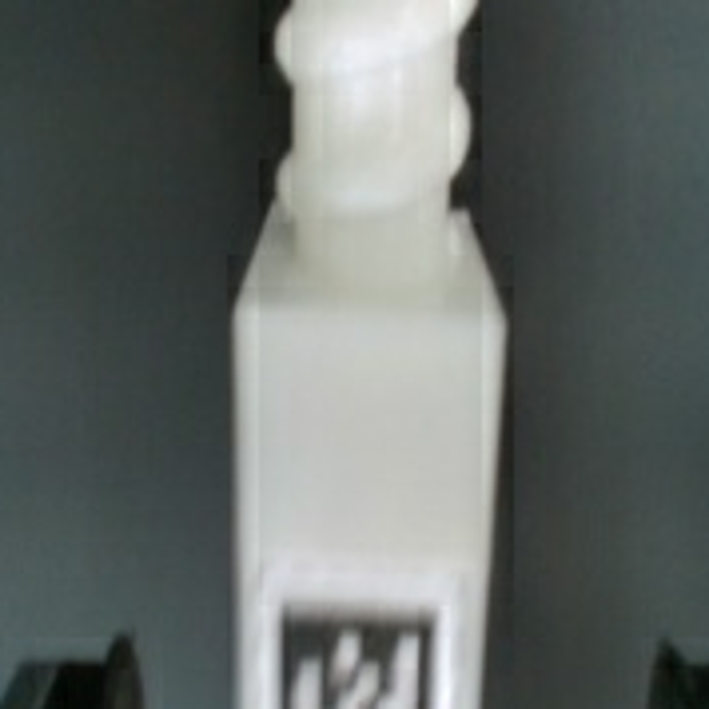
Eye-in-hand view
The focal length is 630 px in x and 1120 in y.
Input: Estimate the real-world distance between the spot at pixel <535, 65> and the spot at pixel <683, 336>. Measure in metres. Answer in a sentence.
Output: Measured point to point, the spot at pixel <535, 65> and the spot at pixel <683, 336> are 0.038 m apart.
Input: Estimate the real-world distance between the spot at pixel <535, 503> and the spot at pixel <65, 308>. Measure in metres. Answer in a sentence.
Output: Measured point to point, the spot at pixel <535, 503> and the spot at pixel <65, 308> are 0.086 m apart.
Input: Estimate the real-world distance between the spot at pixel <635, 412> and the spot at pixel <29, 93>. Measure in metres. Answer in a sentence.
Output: Measured point to point, the spot at pixel <635, 412> and the spot at pixel <29, 93> are 0.108 m apart.
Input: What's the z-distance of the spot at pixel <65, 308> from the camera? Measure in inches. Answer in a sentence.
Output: In camera coordinates, the spot at pixel <65, 308> has a depth of 4.3 in.
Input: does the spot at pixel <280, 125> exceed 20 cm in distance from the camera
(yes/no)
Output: No.
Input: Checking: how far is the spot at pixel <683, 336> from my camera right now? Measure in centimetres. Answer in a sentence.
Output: The distance from the camera to the spot at pixel <683, 336> is 11.0 cm.
